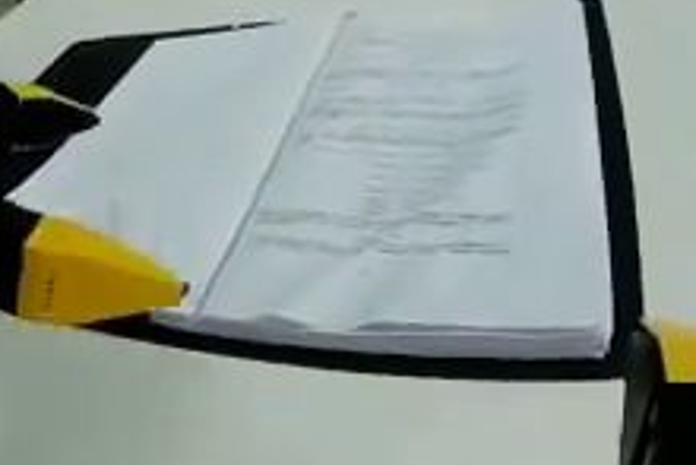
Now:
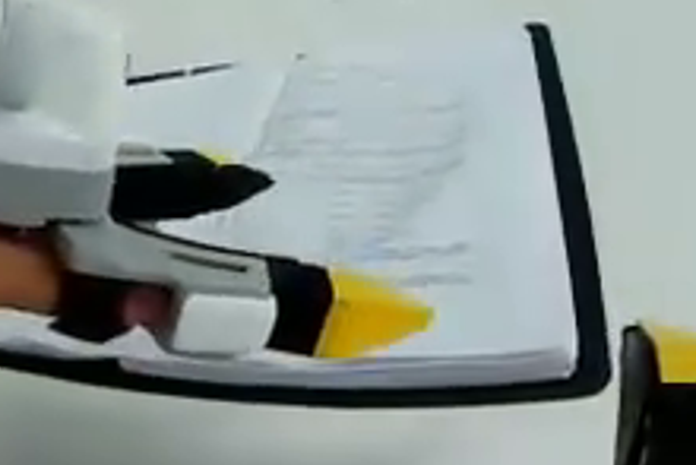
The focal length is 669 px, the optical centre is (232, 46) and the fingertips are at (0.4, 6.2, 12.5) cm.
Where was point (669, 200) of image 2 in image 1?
out of view
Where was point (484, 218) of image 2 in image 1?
[526, 188]
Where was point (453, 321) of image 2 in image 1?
[487, 291]
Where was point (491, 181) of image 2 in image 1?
[536, 151]
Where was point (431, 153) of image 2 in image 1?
[477, 119]
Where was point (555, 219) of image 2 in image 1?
[597, 194]
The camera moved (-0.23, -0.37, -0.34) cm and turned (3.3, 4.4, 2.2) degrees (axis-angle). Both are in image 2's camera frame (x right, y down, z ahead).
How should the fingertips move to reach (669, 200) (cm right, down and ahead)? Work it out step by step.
Match in image 1: out of view, so can't triangulate
Depth ≈ 28.0 cm
Right of the camera ≈ 22.1 cm
Down from the camera ≈ 7.8 cm
From the fingertips = (right, down, depth) - fingertips = (22.1, 7.8, 28.0) - (0.4, 6.2, 12.5) = (21.7, 1.6, 15.5) cm
Between the fingers? no
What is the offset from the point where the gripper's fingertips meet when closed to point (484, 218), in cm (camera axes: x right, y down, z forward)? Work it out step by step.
Match in image 1: (526, 188)
Lens distortion: too large to triangulate
Depth ≈ 30.5 cm
Right of the camera ≈ 12.4 cm
Down from the camera ≈ 8.5 cm
From the fingertips = (right, down, depth) - fingertips = (12.4, 8.5, 30.5) - (0.4, 6.2, 12.5) = (12.0, 2.3, 18.0) cm
Between the fingers? no
